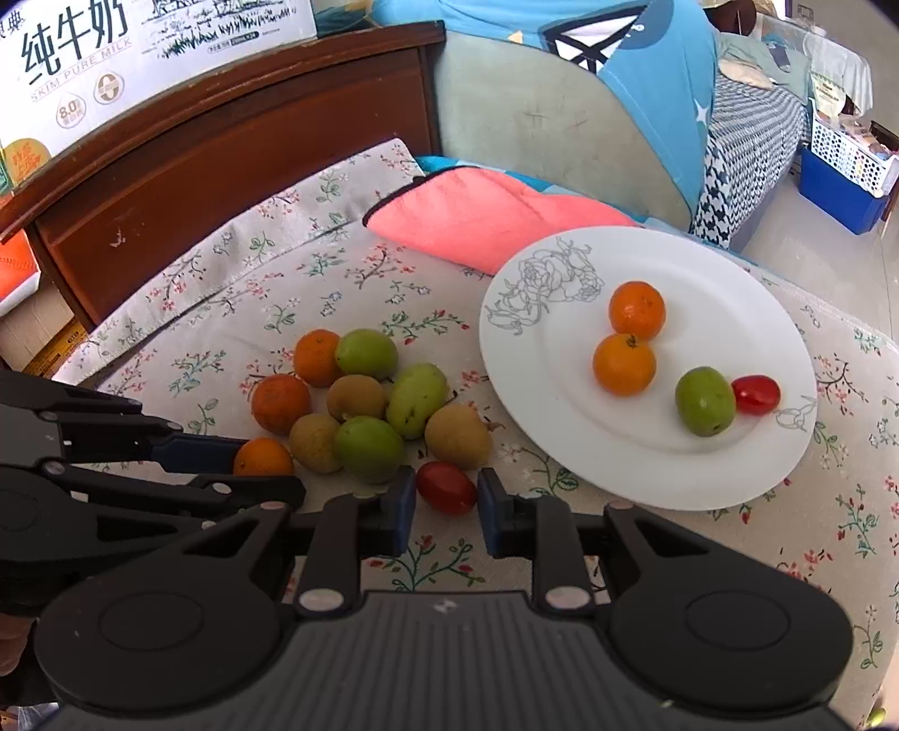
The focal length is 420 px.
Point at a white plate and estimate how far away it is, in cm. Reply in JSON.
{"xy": [544, 310], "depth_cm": 23.6}
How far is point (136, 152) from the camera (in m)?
0.24
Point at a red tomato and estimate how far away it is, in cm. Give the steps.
Position in the image: (441, 483)
Edges: (423, 465), (469, 511)
Apparent span = sqrt((469 - 423)**2 + (511 - 465)**2) = 65 px
Actual span ~ 2.6 cm
Distance from the camera = focal length * actual span / apparent span = 420 * 2.6 / 65 = 16.8 cm
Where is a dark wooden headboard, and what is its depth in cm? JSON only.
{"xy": [110, 211], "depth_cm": 25.2}
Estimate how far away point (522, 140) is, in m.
0.40
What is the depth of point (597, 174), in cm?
36.0
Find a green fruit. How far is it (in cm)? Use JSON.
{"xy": [703, 394], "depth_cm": 16.5}
